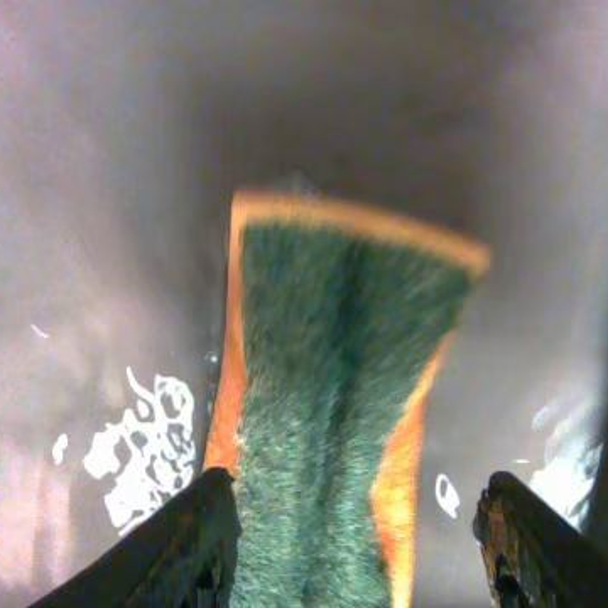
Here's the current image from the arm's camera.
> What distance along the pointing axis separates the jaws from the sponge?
42 mm
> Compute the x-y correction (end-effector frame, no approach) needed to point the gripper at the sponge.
1 mm to the left; 23 mm up
